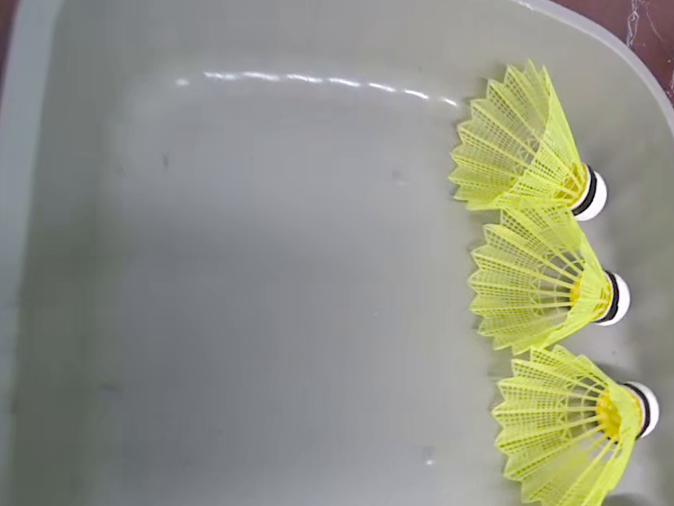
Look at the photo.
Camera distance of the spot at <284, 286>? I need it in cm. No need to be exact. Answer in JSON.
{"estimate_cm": 23}
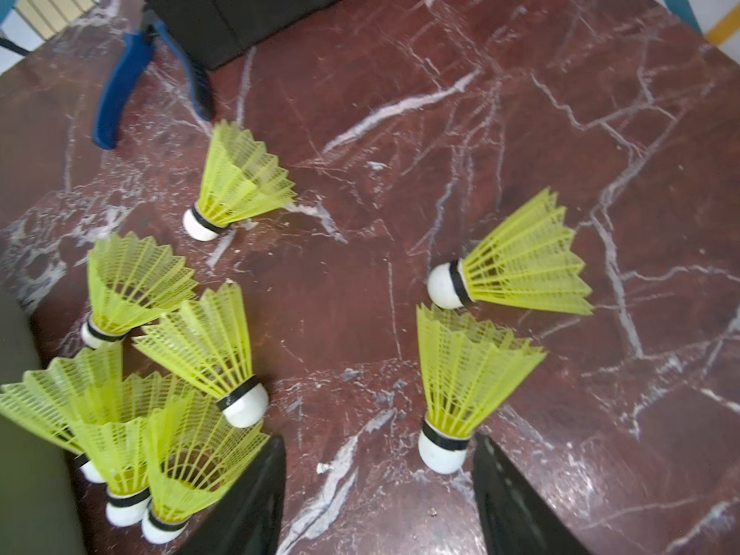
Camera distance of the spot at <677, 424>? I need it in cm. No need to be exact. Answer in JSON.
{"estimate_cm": 16}
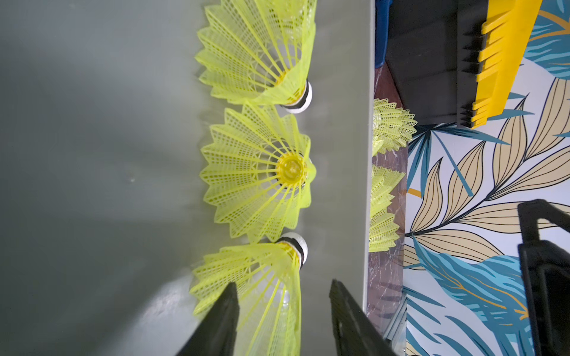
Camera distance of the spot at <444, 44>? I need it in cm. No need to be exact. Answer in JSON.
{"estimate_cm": 31}
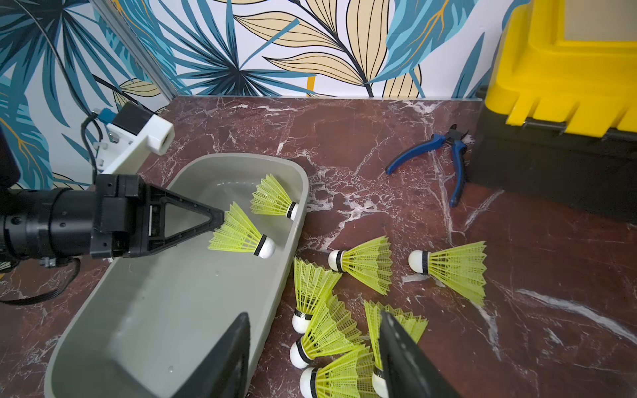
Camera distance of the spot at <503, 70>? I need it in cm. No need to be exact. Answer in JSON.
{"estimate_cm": 22}
